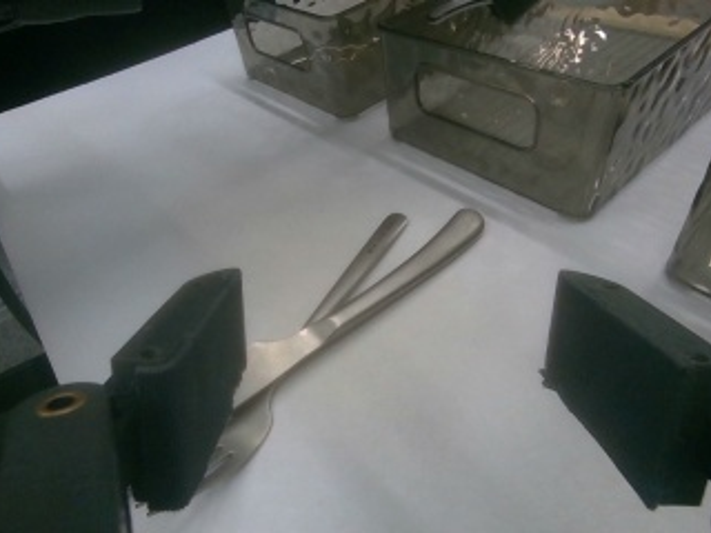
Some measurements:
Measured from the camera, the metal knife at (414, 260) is 25 centimeters away.
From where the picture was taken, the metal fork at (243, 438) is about 19 centimeters away.
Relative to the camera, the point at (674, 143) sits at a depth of 30 centimeters.
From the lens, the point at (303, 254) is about 27 centimeters away.
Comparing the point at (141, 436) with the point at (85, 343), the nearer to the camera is the point at (141, 436).
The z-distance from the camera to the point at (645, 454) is 7 centimeters.
